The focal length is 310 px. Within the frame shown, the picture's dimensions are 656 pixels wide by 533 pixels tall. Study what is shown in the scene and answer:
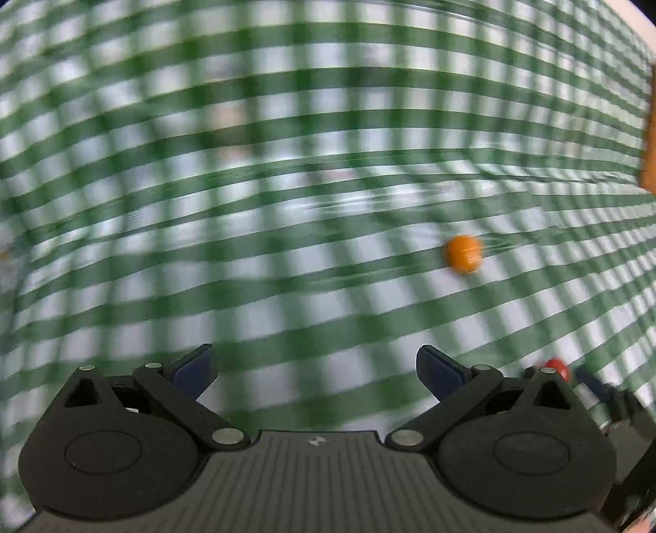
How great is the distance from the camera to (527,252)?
0.30 meters

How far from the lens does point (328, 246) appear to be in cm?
29.9

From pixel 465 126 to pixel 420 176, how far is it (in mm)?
131

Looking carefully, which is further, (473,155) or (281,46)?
(473,155)

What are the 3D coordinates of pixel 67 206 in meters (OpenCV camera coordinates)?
(-0.341, -0.092, 0.300)

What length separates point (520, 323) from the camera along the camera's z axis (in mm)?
250

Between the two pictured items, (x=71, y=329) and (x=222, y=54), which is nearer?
(x=71, y=329)

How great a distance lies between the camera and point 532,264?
0.949ft

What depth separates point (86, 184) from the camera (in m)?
0.30

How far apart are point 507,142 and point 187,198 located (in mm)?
482

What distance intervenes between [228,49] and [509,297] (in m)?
0.39

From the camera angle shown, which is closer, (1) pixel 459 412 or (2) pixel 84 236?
(1) pixel 459 412

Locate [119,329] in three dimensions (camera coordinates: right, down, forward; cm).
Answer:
(-18.5, 5.1, 23.4)

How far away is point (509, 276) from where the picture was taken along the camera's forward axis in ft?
0.92

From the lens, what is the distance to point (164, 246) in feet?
0.94

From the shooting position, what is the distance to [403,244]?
0.992ft

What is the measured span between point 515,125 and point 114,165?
1.913 feet

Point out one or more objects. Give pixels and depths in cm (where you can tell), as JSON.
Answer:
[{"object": "red tomato", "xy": [556, 367]}, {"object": "orange fruit", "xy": [464, 254], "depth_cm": 27.1}]
